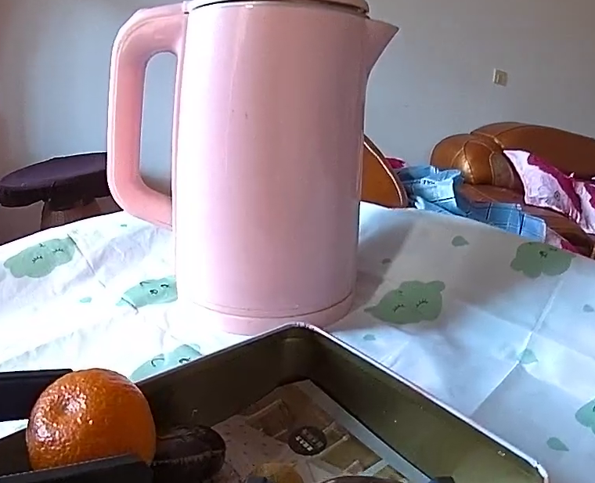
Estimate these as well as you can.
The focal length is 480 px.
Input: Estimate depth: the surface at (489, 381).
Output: It's roughly 271 mm from the lens.
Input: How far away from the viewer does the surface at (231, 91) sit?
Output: Maybe 282 mm.
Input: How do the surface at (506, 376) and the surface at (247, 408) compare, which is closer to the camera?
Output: The surface at (247, 408) is the nearer one.
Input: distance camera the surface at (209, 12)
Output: I'd say 275 mm.
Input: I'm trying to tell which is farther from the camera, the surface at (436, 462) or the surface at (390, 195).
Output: Looks like the surface at (390, 195).
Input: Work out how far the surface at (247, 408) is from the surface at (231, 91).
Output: It comes to 184 mm.
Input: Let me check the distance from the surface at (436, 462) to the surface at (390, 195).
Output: 1082 mm or so.
